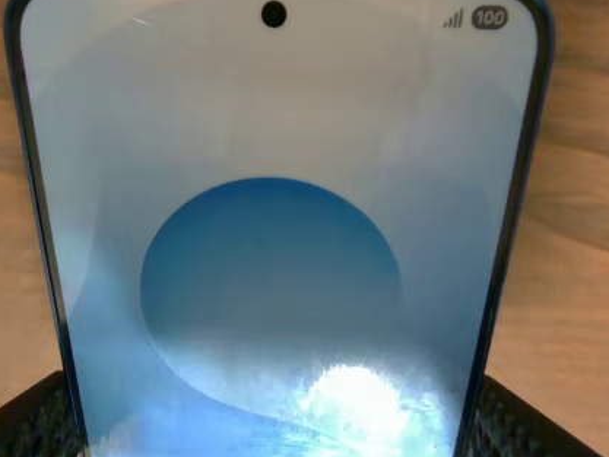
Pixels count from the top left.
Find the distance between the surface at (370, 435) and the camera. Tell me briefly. The depth is 9.2 centimeters.
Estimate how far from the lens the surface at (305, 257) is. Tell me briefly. I'd estimate 7.9 centimeters.
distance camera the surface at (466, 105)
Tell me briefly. 7.1 centimeters from the camera.
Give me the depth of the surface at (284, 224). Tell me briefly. It's about 7.7 centimeters away.
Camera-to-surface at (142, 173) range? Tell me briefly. About 7.4 centimeters from the camera.
